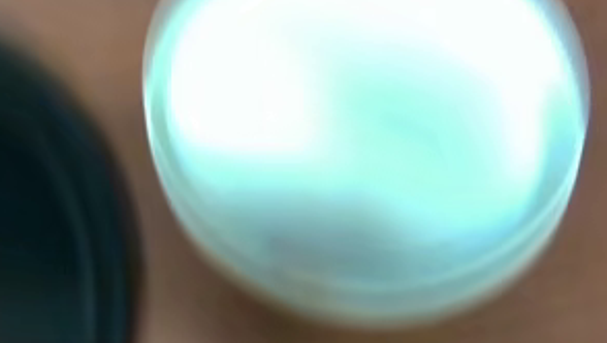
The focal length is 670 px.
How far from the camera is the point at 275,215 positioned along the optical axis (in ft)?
0.958

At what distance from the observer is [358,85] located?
0.324 meters

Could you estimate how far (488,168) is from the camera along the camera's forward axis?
12.20 inches

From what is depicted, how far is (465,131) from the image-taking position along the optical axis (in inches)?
12.50

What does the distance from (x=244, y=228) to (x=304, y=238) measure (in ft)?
0.084

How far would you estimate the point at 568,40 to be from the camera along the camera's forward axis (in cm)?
34.7

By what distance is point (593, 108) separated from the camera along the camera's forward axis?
1.090 ft

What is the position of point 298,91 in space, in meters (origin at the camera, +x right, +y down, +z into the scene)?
(-0.004, -0.037, 0.320)

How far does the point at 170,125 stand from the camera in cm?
29.7

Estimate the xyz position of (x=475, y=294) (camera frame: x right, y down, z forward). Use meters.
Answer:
(0.068, 0.050, 0.289)

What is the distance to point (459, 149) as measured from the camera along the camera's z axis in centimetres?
31.3

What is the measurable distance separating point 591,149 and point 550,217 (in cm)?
4.8

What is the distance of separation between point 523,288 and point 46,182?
0.687 ft

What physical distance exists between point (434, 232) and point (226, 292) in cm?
9.0

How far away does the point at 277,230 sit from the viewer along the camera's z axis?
0.289 metres

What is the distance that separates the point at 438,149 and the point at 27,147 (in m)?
0.187

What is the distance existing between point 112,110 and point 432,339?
0.576ft

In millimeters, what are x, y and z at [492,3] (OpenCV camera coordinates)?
(83, -76, 331)
